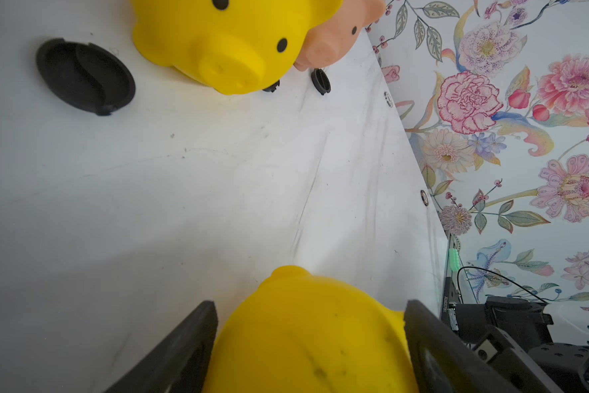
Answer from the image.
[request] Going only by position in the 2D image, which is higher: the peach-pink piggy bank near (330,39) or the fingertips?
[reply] In the 2D image, the peach-pink piggy bank near (330,39) appears higher than the fingertips.
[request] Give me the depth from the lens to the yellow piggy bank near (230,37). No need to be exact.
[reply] 111 mm.
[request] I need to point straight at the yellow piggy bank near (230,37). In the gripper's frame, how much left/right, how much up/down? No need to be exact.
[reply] Shift 40 mm to the left and 100 mm up.
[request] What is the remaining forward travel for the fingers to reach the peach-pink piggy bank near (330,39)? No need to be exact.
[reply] About 188 mm, forward only.
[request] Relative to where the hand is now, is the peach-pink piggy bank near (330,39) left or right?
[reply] Right.
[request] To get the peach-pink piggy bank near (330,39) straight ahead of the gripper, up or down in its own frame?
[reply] It's up.
